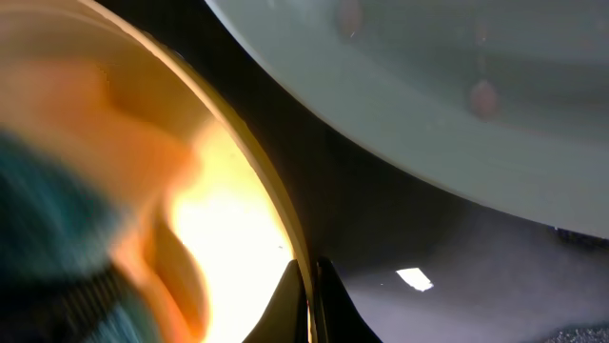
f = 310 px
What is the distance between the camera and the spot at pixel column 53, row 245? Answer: Around 13.5 cm.
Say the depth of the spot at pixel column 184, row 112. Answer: Around 9.9 cm.
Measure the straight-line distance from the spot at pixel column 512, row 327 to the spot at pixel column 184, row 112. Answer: Around 11.7 cm.
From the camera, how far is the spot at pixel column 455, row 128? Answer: Around 7.0 cm.
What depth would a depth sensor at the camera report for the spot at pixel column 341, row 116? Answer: Around 7.4 cm.
